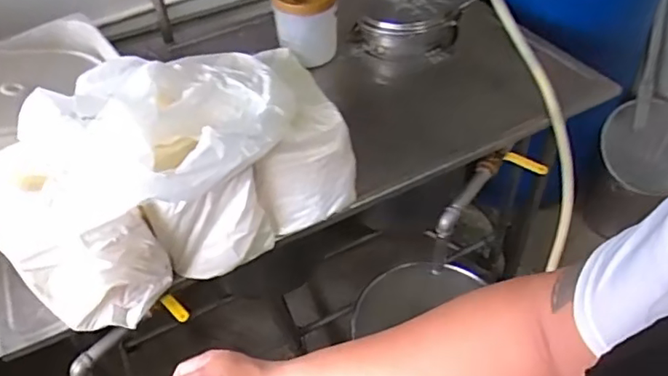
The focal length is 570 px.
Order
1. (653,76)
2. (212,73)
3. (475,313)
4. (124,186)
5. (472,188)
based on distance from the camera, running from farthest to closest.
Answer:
(653,76), (472,188), (212,73), (124,186), (475,313)

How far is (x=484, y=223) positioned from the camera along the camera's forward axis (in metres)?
1.794

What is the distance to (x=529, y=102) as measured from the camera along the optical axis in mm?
1206

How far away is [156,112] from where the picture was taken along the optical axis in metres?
0.743

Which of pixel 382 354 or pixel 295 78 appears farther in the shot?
pixel 295 78

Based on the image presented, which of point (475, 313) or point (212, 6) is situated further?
point (212, 6)

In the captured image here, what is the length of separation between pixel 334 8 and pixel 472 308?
891mm

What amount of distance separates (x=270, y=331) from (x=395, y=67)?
818mm

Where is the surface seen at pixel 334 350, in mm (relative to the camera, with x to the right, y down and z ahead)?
(0, 146, 509)

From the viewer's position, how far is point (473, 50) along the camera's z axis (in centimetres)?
130.6

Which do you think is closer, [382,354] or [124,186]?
[382,354]

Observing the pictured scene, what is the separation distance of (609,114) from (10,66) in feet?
5.250

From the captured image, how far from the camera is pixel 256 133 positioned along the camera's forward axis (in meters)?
0.747

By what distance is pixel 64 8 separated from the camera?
1.627m

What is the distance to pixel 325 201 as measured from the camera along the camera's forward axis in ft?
3.001

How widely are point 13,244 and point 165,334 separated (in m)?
0.879

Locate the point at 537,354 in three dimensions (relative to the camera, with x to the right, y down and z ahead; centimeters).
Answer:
(15.0, 12.3, 42.9)

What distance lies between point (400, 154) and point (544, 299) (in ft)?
2.797

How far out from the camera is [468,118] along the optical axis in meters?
1.224

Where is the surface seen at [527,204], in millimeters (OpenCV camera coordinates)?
(584, 49, 1760)

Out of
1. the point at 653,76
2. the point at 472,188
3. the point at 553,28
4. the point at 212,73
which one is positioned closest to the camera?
the point at 212,73

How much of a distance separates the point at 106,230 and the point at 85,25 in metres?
0.686

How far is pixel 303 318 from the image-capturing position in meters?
1.845
